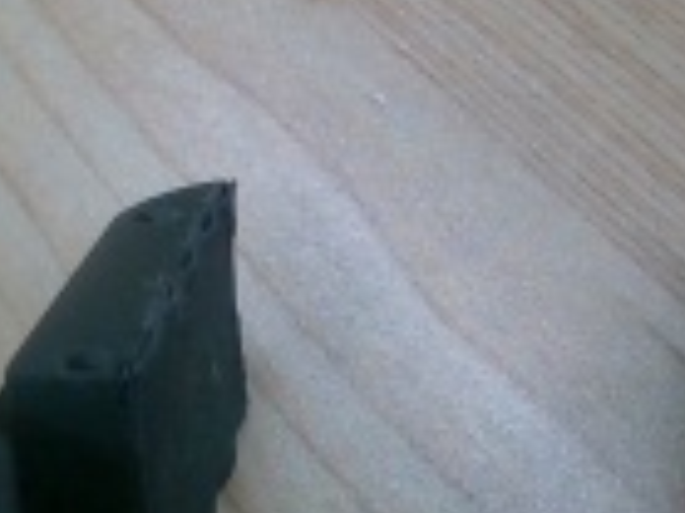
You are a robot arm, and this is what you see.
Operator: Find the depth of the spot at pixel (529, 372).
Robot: approx. 11.0 centimeters
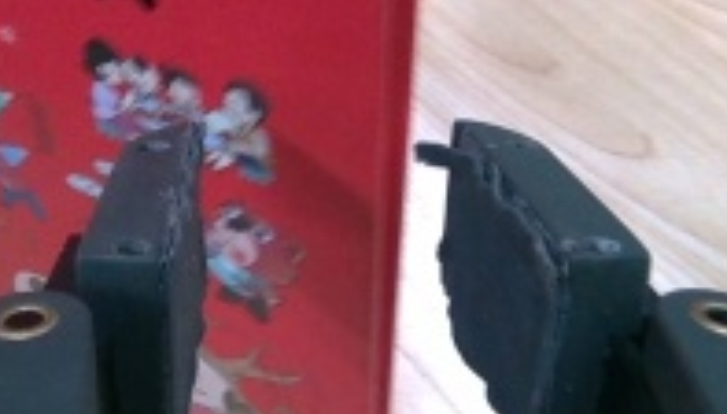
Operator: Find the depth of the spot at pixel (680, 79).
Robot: approx. 26.7 centimeters
